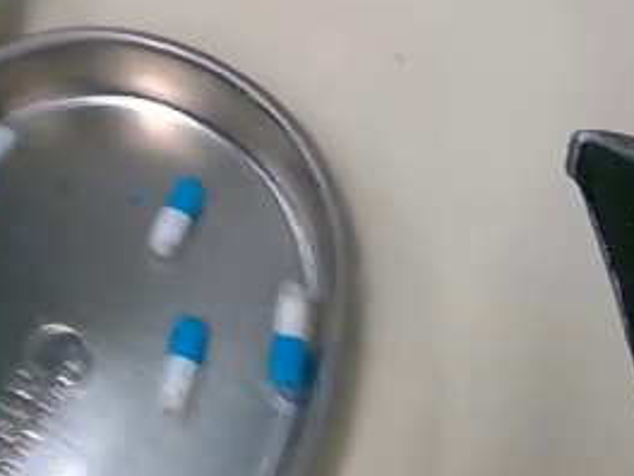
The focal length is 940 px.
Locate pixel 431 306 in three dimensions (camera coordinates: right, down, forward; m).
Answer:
(0.024, 0.014, 0.212)

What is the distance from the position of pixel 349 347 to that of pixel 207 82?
0.067m

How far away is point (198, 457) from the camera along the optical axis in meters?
0.190

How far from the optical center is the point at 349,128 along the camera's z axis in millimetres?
233

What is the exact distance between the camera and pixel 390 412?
199mm

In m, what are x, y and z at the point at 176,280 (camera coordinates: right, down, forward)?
(-0.032, 0.009, 0.209)

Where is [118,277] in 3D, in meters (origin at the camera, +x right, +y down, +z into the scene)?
(-0.044, 0.009, 0.209)

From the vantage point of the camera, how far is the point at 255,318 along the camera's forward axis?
0.204 meters

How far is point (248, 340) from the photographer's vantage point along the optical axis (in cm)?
20.2

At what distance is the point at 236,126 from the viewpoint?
21.5 centimetres

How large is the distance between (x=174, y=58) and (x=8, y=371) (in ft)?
0.263

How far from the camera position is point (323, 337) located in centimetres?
19.4

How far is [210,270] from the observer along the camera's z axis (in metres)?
0.210

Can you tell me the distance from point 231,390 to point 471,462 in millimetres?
49

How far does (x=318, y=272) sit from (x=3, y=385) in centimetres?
7.0

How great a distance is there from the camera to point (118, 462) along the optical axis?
0.190 m

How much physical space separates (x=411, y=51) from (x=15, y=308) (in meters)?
0.121

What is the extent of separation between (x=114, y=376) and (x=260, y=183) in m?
0.053
